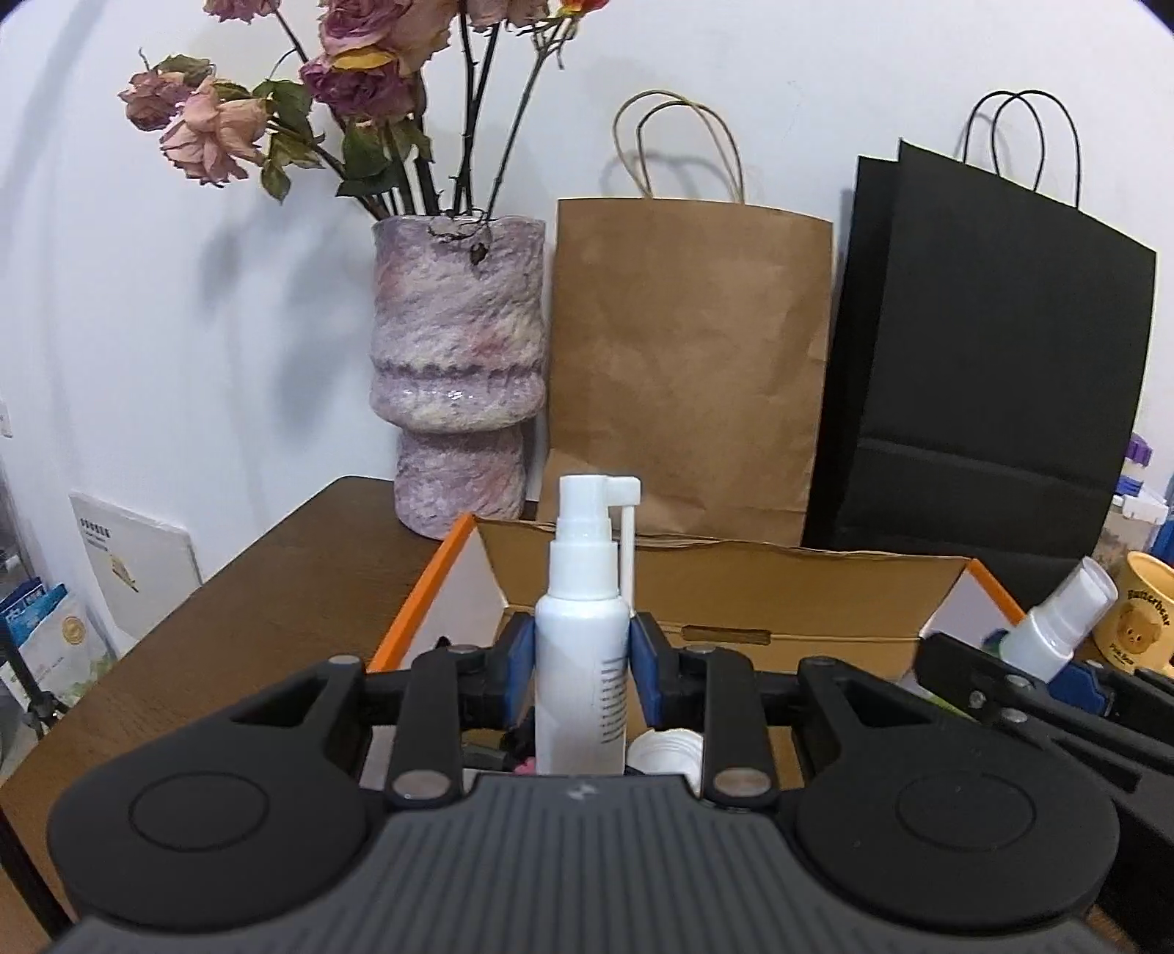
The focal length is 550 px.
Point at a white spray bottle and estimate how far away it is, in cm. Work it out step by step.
Location: (585, 610)
Edge pixels: (536, 622), (628, 628)
Size in the image = sqrt((628 - 536)^2 + (628 - 622)^2) = 92 px
Actual size ≈ 2.4 cm
Distance from the camera = focal length * actual size / size in the image = 550 * 2.4 / 92 = 14.3 cm
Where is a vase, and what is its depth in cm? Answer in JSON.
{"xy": [458, 346], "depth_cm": 34.2}
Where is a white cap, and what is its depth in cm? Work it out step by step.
Location: (585, 555)
Edge pixels: (590, 600), (598, 475)
Size in the image = sqrt((598 - 590)^2 + (600 - 475)^2) = 125 px
Actual size ≈ 3.4 cm
Distance from the camera = focal length * actual size / size in the image = 550 * 3.4 / 125 = 15.0 cm
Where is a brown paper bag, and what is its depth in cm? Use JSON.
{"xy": [690, 312], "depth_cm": 36.7}
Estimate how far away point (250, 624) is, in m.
0.304
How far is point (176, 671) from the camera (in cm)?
25.2
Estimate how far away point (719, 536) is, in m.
0.401
